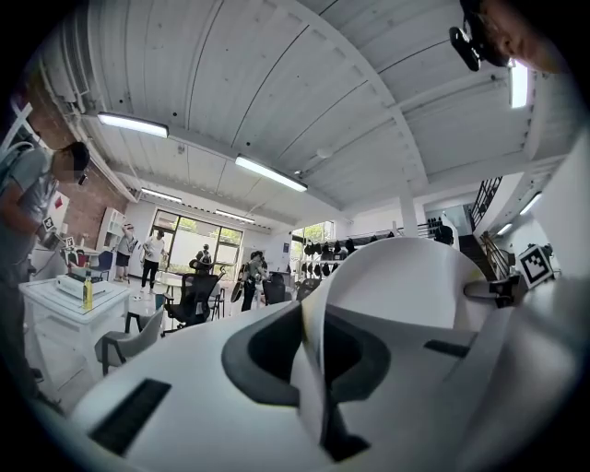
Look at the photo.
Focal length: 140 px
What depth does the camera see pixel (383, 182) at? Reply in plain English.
It's about 2.3 metres away.
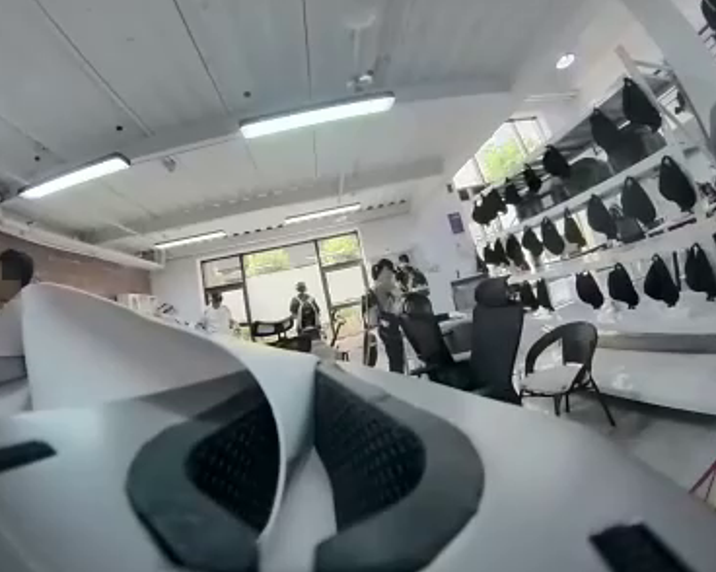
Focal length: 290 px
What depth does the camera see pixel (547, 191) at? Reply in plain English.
It's about 2.0 metres away.
